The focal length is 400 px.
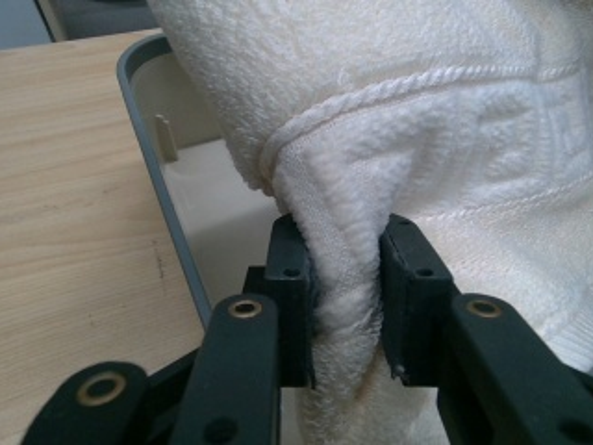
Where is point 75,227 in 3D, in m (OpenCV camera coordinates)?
(-0.146, 0.003, 0.266)

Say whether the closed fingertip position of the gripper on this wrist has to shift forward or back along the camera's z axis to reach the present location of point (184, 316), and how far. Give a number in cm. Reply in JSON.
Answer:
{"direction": "forward", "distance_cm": 12.1}

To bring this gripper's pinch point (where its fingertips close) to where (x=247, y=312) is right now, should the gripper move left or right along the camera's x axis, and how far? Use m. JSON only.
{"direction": "left", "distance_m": 0.019}

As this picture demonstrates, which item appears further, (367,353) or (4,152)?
(4,152)

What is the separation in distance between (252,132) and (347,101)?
0.022 meters

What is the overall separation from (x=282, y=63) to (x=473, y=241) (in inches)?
2.87

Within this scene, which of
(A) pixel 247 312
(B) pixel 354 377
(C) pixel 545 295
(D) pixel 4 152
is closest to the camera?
(A) pixel 247 312

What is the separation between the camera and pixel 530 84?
0.122 m

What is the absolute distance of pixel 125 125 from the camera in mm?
329

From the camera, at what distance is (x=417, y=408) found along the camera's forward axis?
0.299 feet

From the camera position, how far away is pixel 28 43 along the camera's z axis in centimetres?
117.3

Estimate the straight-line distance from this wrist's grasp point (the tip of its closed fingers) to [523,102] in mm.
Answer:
70

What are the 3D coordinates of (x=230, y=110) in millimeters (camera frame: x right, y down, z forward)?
(-15, -25, 90)

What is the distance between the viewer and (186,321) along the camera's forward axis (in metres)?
0.233

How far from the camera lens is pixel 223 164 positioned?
1.002 feet

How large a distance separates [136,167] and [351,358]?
0.260 metres

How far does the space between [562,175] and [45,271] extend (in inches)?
10.65

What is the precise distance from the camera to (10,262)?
9.72 inches

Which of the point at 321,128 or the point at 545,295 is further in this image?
the point at 545,295

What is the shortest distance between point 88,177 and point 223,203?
0.334 ft

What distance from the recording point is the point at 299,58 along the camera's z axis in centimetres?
8.6

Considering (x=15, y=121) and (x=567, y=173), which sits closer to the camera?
(x=567, y=173)

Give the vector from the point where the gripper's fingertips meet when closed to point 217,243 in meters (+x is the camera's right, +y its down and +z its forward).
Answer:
(-0.062, 0.006, 0.151)

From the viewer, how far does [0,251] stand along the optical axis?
251 mm

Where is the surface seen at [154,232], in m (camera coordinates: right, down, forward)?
(-0.094, 0.007, 0.268)

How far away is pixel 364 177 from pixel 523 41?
0.257ft

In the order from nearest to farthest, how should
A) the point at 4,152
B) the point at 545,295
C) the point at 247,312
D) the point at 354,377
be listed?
1. the point at 247,312
2. the point at 354,377
3. the point at 545,295
4. the point at 4,152
